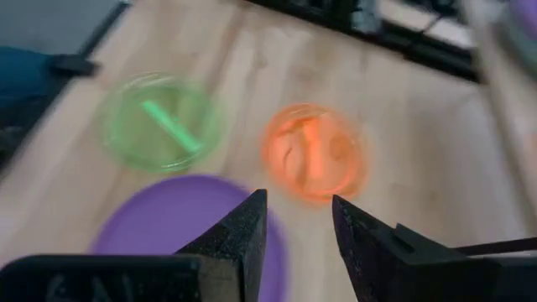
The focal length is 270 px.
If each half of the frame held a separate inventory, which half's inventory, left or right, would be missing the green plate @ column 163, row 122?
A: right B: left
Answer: A
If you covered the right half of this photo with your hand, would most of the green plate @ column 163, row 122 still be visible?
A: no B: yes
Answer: B
